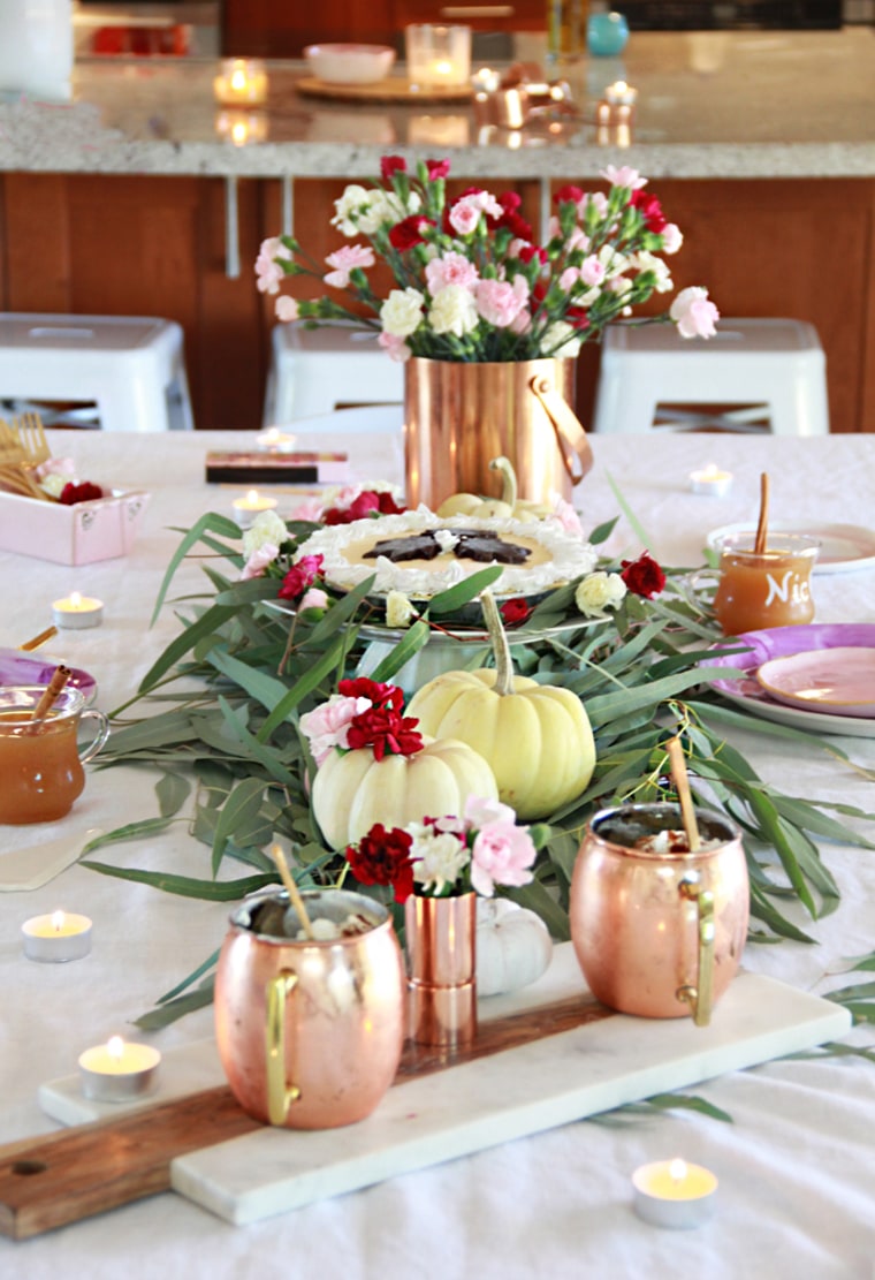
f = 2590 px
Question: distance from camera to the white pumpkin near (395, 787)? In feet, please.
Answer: 4.5

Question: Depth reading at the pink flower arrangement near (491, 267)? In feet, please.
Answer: 6.7

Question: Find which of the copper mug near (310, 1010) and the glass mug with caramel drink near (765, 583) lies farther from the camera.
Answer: glass mug with caramel drink

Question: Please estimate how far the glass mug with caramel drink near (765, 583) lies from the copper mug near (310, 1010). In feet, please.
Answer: 2.6

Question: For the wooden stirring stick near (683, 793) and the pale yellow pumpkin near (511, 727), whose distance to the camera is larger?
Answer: pale yellow pumpkin

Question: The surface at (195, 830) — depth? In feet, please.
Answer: 4.9

